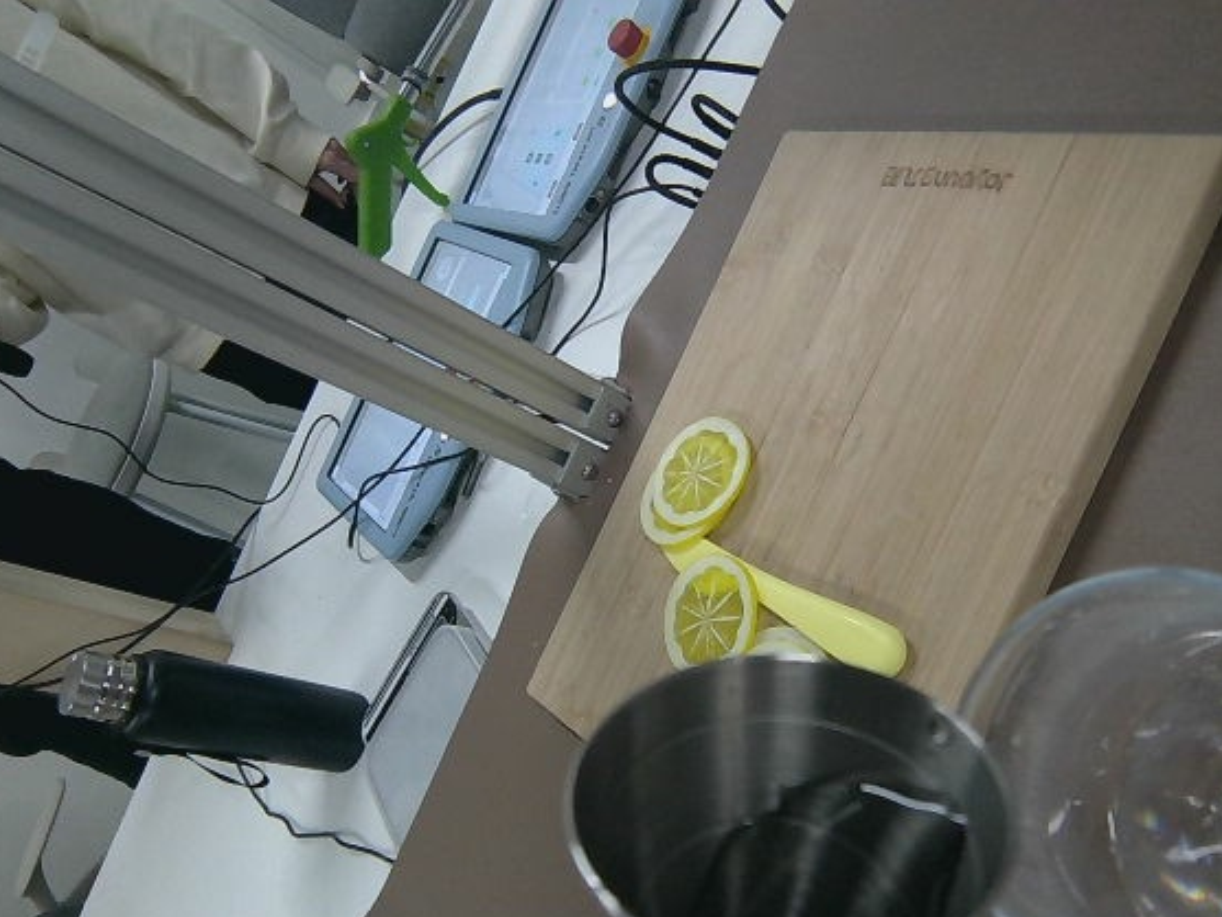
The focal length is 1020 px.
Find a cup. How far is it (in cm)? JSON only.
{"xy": [786, 821], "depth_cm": 18.3}
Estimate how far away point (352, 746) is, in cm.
86.7
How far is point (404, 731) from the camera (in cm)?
77.2
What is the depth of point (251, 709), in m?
0.806
